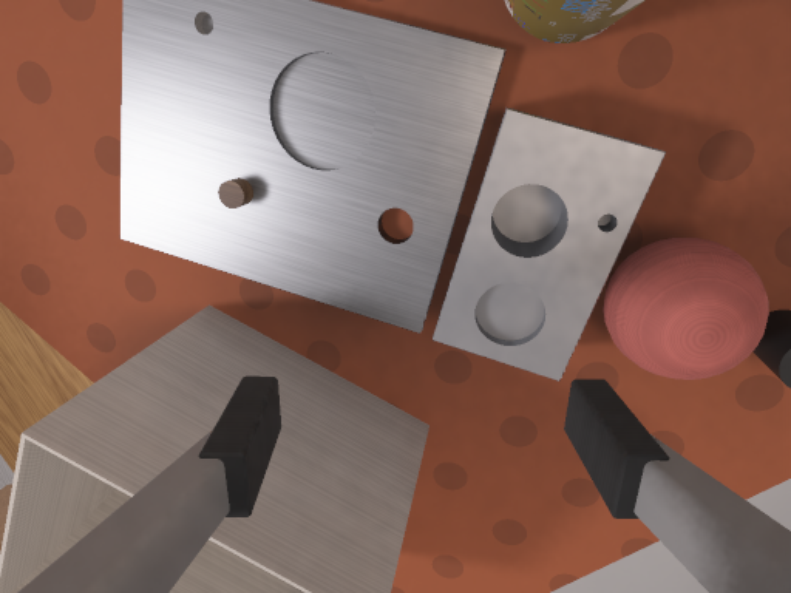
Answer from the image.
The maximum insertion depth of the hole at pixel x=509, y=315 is 0.5 centimeters.
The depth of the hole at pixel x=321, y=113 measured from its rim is 0.4 centimeters.
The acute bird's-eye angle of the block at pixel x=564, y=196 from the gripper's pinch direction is 77°.
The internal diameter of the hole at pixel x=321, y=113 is 4.9 centimeters.
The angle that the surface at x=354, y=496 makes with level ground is 90°.
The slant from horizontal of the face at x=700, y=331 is 8°.
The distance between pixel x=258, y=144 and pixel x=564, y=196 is 13.9 centimeters.
